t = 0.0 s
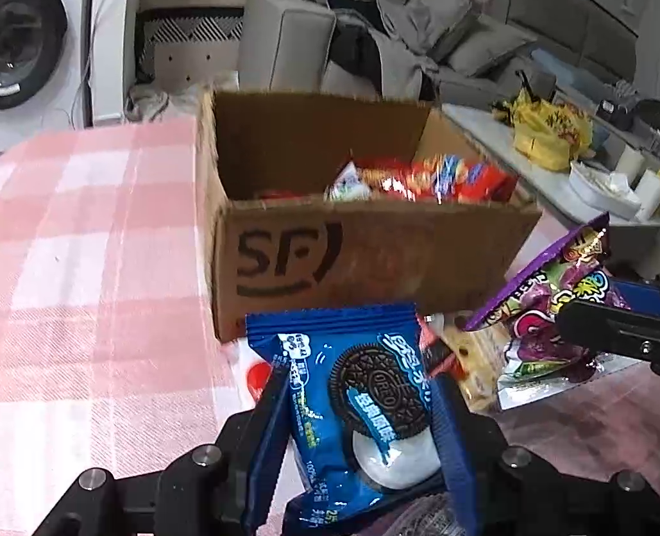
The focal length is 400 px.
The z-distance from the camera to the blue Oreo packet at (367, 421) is 11.4 centimetres.
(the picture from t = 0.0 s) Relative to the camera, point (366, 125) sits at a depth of 34.7 centimetres.
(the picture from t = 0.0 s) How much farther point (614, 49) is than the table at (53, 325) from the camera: 243.2 centimetres.
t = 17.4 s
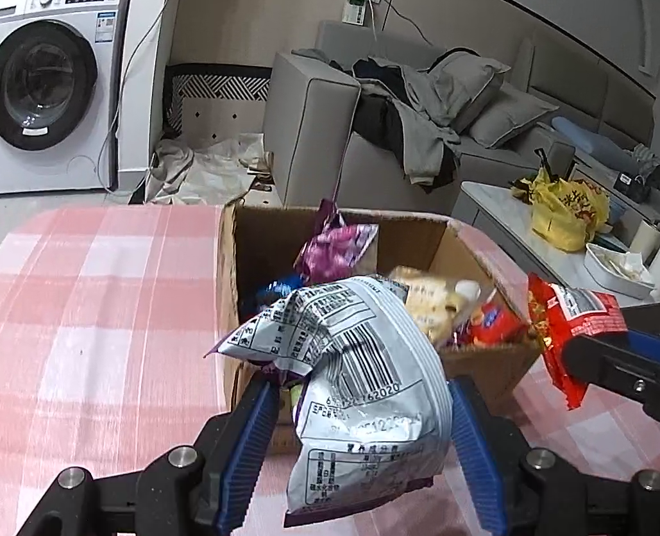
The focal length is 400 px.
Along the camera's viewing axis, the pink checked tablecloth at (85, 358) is 27.5 centimetres out.
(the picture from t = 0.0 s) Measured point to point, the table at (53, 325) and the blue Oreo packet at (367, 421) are 23.6 centimetres apart.
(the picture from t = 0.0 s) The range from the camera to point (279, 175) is 35.9 centimetres.
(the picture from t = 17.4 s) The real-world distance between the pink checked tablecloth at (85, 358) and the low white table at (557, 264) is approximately 91.8 centimetres.
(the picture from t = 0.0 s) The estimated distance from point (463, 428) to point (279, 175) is 31.0 centimetres.
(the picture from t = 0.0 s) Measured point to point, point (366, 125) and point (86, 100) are 146.2 centimetres apart.
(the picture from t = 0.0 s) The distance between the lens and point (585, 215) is 73.5 centimetres.
